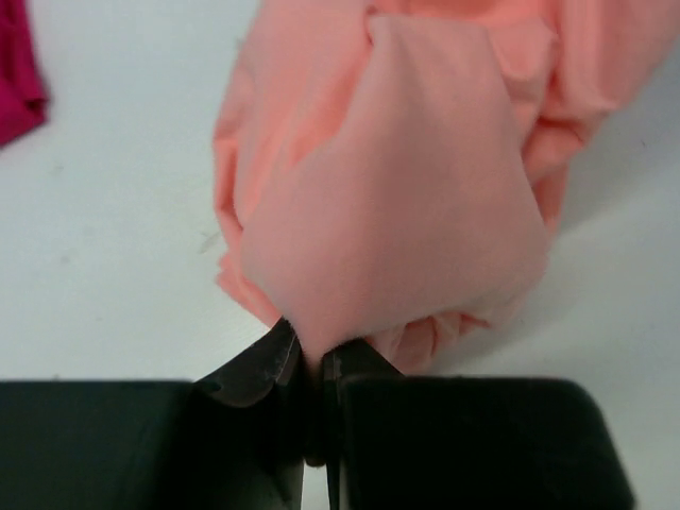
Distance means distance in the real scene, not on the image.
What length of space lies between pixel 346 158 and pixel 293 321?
1.73 inches

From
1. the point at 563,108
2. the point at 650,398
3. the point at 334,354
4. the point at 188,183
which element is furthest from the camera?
the point at 188,183

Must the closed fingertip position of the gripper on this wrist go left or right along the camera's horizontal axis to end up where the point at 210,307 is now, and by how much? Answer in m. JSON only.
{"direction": "left", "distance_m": 0.085}

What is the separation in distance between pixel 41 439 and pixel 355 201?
3.37 inches

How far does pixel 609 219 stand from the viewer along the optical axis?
258mm

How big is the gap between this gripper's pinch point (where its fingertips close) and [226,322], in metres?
0.17

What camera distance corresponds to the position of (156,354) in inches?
11.93

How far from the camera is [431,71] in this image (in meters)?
0.12

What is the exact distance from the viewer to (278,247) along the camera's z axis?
0.11m

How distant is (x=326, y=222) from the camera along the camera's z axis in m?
0.11

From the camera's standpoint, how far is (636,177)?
260 mm

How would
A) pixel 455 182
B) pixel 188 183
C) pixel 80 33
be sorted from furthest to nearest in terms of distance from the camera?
1. pixel 80 33
2. pixel 188 183
3. pixel 455 182

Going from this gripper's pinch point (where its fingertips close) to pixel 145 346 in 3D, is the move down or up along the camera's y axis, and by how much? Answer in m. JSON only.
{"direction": "down", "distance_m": 0.046}

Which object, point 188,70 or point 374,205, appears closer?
point 374,205

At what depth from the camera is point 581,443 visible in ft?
0.10

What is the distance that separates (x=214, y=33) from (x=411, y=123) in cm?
31.2

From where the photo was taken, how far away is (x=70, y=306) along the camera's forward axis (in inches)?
12.89

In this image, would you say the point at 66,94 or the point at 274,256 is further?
the point at 66,94

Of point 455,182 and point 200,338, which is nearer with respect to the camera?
point 455,182

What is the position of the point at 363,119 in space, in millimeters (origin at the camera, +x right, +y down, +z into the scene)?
(7, -38, 110)

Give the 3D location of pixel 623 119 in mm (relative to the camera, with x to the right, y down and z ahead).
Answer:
(188, -93, 268)

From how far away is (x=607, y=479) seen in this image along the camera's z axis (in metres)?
0.03

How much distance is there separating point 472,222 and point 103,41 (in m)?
0.41

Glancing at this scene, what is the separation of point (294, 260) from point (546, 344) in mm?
207

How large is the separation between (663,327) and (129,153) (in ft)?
1.32

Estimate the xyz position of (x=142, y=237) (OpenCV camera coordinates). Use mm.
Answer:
(-152, -19, 326)

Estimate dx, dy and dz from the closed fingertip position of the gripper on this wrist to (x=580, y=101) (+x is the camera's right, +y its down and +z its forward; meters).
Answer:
(0.101, -0.079, 0.010)
